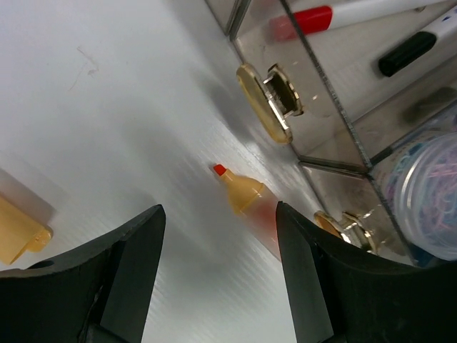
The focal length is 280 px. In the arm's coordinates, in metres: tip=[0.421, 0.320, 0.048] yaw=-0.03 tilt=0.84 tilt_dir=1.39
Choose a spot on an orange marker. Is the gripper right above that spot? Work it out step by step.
Orange marker: pixel (253, 201)
Going straight down, the gripper lands at: (217, 206)
Error right in the picture ≈ 0.021 m
Error up in the picture ≈ 0.002 m
Picture right, in the arm's axes = (cos(yaw), sin(yaw)) = (cos(-0.03), sin(-0.03)) = (1.000, -0.030)
Picture up, in the arm's axes = (-sin(yaw), cos(yaw)) = (0.030, 1.000)
Move = error right * picture right + error up * picture up = 0.021 * (1.000, -0.030) + 0.002 * (0.030, 1.000) = (0.021, 0.001) m
New position = tip + move = (0.421, 0.320) + (0.021, 0.001) = (0.442, 0.321) m
Length of the move = sqrt(0.021^2 + 0.001^2) = 0.021 m
Lined up (within 0.02 m)? 0.021 >= 0.02, so no
